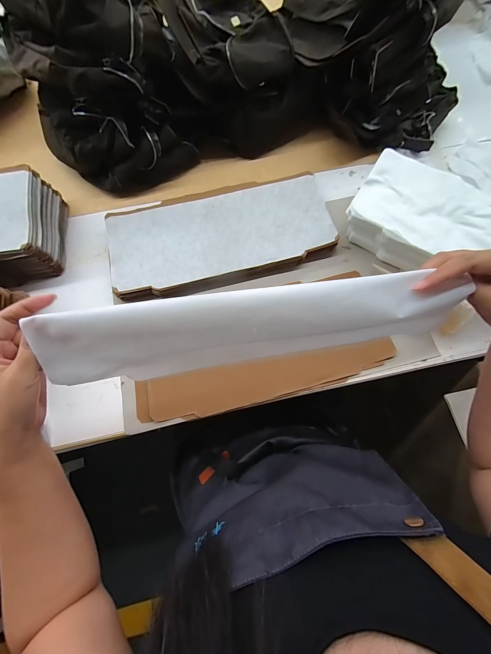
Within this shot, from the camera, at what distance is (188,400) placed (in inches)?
16.84

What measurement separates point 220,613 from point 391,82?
2.678 ft

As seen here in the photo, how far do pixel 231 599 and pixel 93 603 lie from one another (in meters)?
0.185

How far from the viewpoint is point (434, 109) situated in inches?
21.42

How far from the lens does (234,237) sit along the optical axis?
497 millimetres

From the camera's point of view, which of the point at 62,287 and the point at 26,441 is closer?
the point at 26,441

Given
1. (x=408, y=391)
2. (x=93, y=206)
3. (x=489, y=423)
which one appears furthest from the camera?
(x=408, y=391)

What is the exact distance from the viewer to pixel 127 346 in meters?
0.267

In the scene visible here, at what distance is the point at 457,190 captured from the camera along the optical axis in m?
0.460

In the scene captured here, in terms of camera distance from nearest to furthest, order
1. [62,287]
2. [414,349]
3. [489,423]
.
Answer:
[489,423] < [414,349] < [62,287]

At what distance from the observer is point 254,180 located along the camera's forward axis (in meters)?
0.558

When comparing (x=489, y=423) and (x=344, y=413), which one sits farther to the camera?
(x=344, y=413)

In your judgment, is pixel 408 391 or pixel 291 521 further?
pixel 408 391

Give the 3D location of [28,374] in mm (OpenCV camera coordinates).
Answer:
(-205, 45, 244)

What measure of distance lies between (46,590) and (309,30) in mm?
953

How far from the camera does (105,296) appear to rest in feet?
1.616

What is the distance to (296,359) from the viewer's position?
43.9cm

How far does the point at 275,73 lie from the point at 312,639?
2.478 ft

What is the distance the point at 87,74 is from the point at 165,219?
23.5 cm

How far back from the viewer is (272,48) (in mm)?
468

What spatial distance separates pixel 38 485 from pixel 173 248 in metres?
0.396

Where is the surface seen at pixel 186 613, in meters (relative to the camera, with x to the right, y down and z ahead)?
(-0.042, 0.205, 0.184)

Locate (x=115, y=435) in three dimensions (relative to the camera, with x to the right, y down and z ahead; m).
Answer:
(-0.209, 0.175, 0.414)
